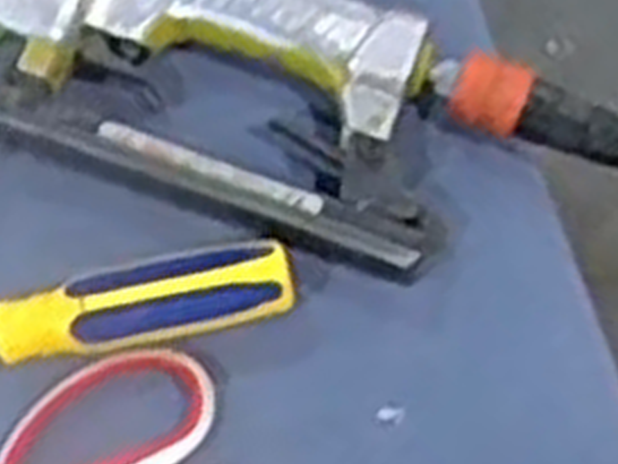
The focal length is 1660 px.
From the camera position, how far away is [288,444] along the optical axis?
2.023 feet

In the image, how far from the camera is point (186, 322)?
0.608m

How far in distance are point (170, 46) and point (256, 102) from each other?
0.043 metres

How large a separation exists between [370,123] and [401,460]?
128mm

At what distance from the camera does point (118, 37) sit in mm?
639

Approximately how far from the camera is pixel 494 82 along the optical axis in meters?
0.634

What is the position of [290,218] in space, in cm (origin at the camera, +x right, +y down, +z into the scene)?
(-0.7, -0.5, 62.4)

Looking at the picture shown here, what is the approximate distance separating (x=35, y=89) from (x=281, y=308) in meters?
0.127

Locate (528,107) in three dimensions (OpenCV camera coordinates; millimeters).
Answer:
(84, -48, 635)

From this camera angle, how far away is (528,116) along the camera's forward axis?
0.640 metres

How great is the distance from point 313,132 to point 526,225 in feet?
0.299

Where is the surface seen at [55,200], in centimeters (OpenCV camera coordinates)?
(-9.7, -1.2, 63.5)

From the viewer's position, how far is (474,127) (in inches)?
25.49

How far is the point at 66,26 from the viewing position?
2.069ft

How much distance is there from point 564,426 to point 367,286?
0.091 meters

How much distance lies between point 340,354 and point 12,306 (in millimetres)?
125

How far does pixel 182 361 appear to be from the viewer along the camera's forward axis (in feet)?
2.026

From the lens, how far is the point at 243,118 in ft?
2.128
